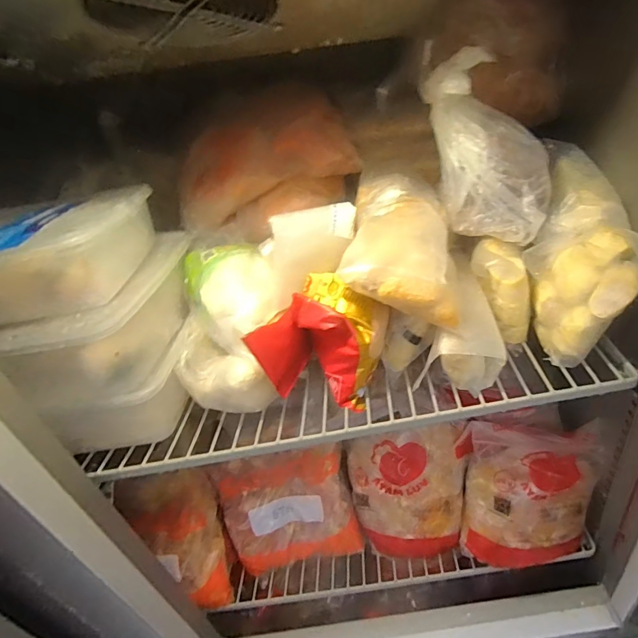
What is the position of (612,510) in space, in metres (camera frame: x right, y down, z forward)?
(0.336, 0.220, 0.438)

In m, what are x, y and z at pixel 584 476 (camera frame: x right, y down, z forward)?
(0.314, 0.186, 0.458)

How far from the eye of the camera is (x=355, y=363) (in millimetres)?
379

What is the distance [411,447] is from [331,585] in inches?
8.17

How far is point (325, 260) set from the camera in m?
0.391

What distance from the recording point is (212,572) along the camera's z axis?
53.7 cm

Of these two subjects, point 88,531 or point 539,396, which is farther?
point 88,531

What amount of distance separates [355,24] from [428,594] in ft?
2.459

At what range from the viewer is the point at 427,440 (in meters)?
0.507

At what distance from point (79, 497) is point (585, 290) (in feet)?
1.492

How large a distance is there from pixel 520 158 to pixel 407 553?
0.468 meters

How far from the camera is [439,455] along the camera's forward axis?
1.637ft

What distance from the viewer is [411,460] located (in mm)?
508

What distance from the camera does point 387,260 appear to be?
1.084 ft

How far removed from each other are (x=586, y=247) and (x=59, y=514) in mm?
481

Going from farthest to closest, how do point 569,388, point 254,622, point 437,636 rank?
point 254,622
point 437,636
point 569,388

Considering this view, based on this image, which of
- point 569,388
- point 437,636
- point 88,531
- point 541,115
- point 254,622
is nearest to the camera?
point 569,388

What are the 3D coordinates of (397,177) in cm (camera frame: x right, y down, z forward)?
(8.3, -14.2, 43.5)

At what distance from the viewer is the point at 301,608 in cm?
68.8

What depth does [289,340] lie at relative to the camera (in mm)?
386

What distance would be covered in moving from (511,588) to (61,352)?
2.130 ft

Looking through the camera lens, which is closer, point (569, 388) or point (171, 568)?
point (569, 388)
